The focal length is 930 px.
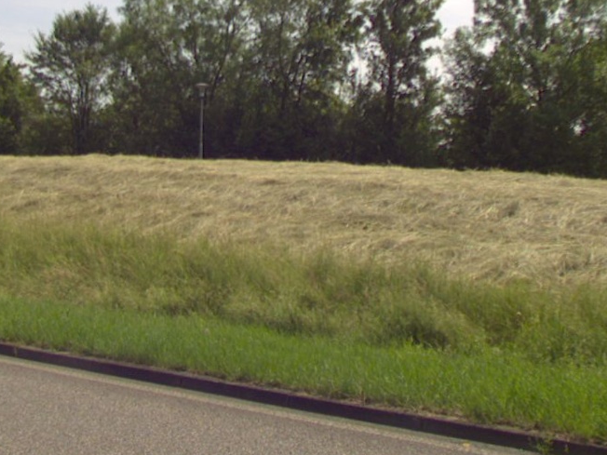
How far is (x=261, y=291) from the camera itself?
10604 millimetres

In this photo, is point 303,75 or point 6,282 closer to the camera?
point 6,282

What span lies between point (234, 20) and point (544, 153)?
52.2 ft

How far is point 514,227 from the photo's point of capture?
41.9 ft

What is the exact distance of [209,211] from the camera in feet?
50.0

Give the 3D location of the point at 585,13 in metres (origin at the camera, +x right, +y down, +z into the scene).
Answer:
(11.46, -8.65, 39.95)

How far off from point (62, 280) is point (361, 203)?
5.01 m

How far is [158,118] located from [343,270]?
42891 mm

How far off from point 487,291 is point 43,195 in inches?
465

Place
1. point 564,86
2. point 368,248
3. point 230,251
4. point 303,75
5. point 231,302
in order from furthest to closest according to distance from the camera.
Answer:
point 303,75
point 564,86
point 368,248
point 230,251
point 231,302

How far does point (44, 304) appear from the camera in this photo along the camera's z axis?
10221 mm

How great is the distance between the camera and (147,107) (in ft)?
182

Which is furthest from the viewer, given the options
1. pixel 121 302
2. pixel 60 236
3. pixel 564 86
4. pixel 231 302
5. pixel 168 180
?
pixel 564 86

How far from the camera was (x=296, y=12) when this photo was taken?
4500 centimetres

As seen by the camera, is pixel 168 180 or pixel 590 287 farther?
pixel 168 180

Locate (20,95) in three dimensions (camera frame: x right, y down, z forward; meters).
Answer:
(-19.92, -8.96, 62.89)

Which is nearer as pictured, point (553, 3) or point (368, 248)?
point (368, 248)

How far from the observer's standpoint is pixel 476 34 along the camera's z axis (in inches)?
1715

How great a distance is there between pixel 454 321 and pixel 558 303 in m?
0.98

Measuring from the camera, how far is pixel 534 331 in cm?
881

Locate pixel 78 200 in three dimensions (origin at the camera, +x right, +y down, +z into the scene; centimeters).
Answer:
(-446, -51, 1796)

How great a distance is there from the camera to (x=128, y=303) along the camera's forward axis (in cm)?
1078

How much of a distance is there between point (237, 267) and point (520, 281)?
3245 mm
